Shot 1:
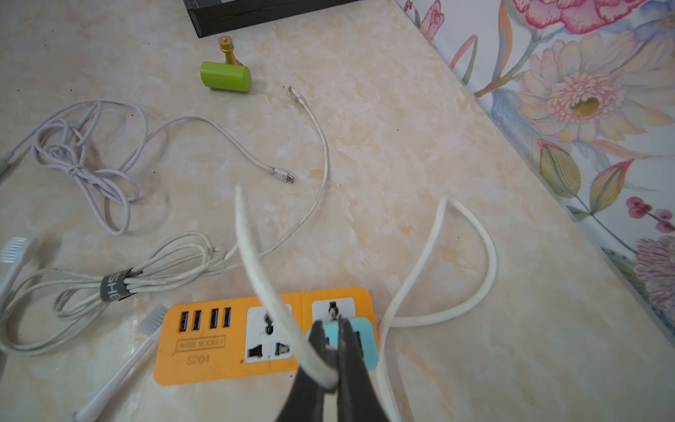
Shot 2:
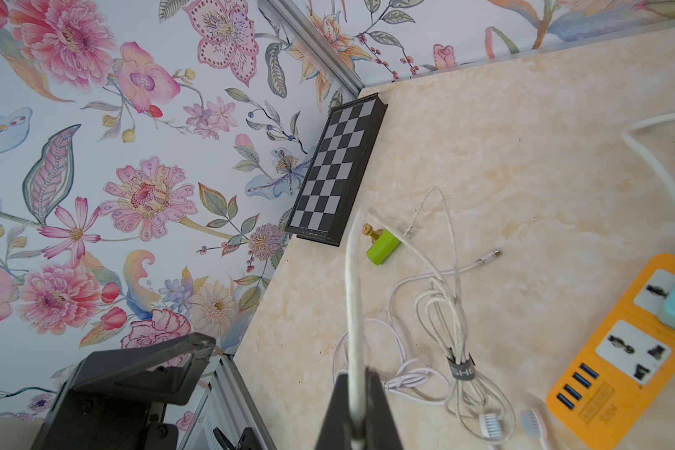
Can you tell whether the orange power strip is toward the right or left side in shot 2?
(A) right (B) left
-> A
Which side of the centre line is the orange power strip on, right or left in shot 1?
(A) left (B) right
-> A
